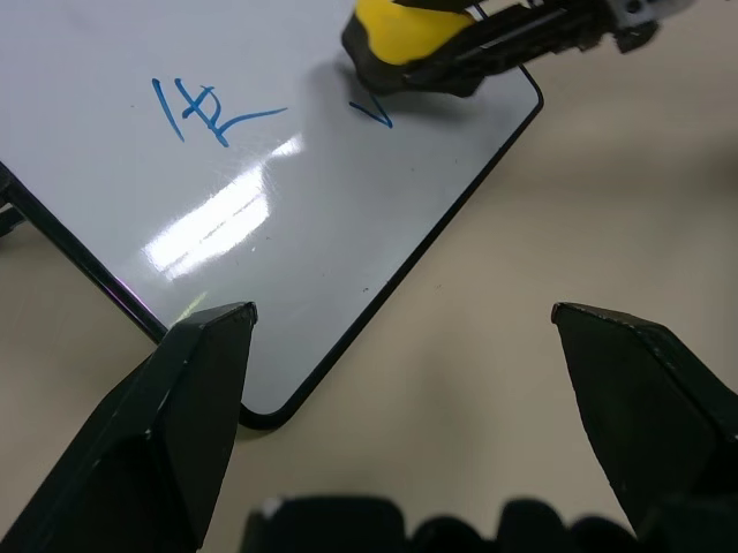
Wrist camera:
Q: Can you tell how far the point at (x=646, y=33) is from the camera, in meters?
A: 0.177 m.
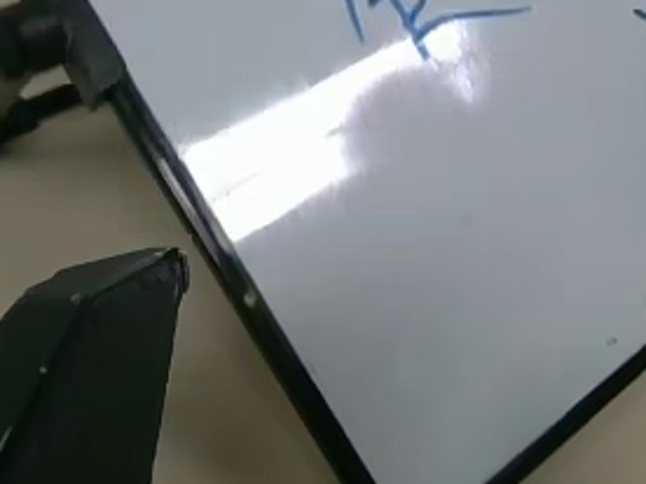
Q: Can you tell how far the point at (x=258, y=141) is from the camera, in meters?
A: 0.186 m.
